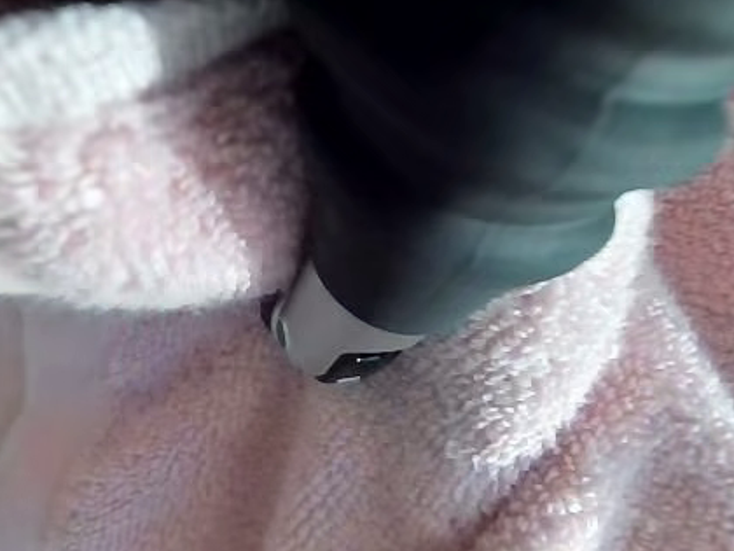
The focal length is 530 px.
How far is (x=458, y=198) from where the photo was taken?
84mm

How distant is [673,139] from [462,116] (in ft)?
0.101

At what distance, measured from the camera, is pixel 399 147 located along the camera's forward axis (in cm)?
8.2

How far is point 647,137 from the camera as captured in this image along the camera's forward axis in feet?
0.250

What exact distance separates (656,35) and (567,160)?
19 millimetres

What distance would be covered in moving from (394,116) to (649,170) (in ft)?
0.127

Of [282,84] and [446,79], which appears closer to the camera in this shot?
[446,79]

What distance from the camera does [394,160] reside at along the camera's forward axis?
0.083 meters

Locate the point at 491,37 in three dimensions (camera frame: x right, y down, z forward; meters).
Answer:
(0.015, -0.030, 0.066)

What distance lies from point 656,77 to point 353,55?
40 millimetres

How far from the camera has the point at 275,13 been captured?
92mm

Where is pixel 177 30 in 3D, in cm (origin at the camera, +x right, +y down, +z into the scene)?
(-3.4, -4.3, 9.0)

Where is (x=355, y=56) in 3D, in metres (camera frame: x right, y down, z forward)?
(-0.002, -0.033, 0.077)

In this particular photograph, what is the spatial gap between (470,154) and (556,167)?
0.012m

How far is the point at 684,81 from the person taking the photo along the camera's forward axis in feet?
0.227

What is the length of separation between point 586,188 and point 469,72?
27mm

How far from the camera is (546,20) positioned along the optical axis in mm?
63

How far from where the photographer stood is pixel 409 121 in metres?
0.078

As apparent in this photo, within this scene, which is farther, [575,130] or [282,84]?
[282,84]

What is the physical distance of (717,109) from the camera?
7.7 centimetres
